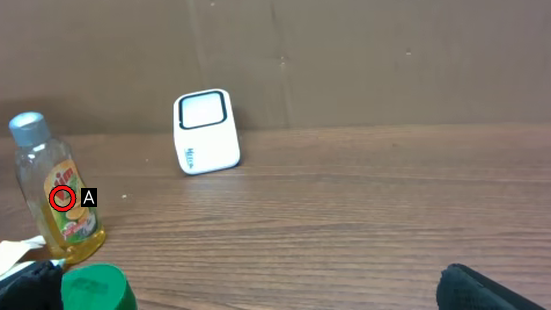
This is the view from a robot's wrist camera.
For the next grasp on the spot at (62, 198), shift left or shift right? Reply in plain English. Looks like left.
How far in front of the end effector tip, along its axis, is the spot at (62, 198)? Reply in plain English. About 25.3 centimetres along the axis.
